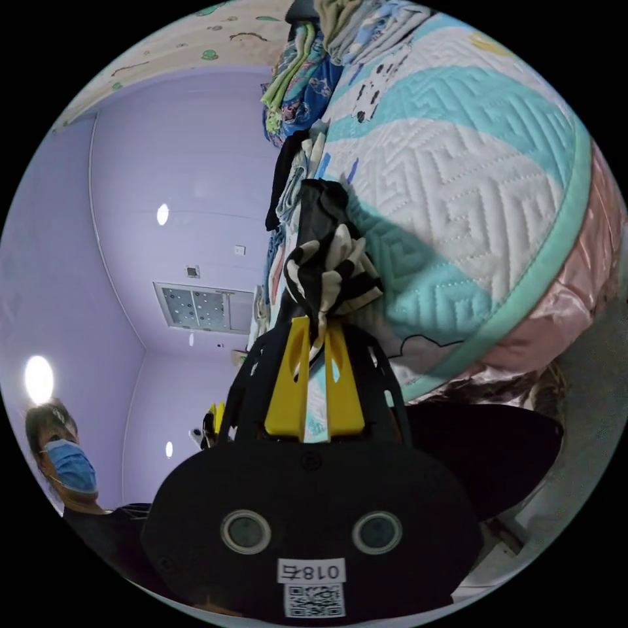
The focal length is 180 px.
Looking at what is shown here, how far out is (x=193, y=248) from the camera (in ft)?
5.427

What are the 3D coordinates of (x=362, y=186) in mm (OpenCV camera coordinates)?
(44, -129, 146)

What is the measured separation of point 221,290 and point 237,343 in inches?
47.14

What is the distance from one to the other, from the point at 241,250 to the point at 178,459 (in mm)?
3351

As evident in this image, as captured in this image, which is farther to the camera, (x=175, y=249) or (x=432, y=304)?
(x=175, y=249)

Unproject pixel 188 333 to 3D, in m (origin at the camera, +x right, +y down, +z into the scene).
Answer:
(-2.177, 0.201, 2.682)

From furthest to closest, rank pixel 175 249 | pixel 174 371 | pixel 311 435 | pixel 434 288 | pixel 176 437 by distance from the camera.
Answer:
pixel 174 371 → pixel 176 437 → pixel 175 249 → pixel 311 435 → pixel 434 288

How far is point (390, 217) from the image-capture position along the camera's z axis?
4.59 inches

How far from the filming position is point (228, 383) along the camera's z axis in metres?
3.142

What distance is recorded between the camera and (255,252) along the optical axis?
185.7 cm

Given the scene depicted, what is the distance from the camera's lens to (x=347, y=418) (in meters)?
0.063

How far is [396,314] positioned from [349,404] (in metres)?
0.088

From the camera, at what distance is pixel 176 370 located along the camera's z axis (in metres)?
2.910

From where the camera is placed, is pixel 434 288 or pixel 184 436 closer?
pixel 434 288

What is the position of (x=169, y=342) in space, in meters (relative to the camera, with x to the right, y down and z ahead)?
(-2.737, 0.392, 2.788)

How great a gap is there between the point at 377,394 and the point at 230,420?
0.060 meters

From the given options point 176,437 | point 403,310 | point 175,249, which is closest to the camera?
point 403,310

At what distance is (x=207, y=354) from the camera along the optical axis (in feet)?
10.535

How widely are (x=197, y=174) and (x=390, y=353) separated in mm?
1972

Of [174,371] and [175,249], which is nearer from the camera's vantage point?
[175,249]

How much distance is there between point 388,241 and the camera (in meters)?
0.125

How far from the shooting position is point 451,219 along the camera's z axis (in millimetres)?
79

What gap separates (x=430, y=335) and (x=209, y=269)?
7.550ft
